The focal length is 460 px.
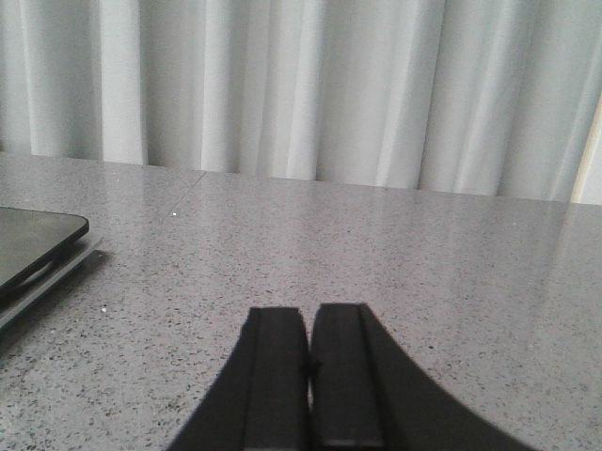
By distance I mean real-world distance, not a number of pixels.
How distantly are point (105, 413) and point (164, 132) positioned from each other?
1.856 feet

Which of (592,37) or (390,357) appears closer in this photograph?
(390,357)

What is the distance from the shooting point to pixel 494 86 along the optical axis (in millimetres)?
668

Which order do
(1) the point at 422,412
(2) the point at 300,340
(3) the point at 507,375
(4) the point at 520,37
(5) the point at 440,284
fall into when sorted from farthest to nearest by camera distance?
(4) the point at 520,37, (5) the point at 440,284, (3) the point at 507,375, (2) the point at 300,340, (1) the point at 422,412

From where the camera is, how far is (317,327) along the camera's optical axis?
0.323 feet

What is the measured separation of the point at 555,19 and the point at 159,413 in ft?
2.303

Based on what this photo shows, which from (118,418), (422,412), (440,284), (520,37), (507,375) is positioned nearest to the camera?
(422,412)

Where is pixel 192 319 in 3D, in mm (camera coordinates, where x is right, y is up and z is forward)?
(-74, -74, 325)

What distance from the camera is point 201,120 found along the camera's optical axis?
2.353 ft

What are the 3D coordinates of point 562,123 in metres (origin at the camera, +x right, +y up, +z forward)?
(0.391, 0.135, 0.693)

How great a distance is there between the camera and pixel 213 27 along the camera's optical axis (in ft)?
2.147

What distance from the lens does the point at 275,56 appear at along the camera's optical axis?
0.678 m

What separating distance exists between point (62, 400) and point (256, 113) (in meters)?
0.541

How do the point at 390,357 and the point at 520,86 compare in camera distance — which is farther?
the point at 520,86

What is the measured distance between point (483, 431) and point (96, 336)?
285 millimetres

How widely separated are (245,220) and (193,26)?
1.087 ft

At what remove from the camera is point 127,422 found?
0.236m

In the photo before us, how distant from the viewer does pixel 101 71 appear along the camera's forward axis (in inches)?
27.02

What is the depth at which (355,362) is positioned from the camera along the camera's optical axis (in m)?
0.086

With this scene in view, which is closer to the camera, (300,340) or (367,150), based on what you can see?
(300,340)

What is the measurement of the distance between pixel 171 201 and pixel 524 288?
1.286 ft

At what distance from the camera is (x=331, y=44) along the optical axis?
67.1cm

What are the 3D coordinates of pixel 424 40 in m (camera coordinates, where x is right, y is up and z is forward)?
(0.175, 0.241, 0.646)
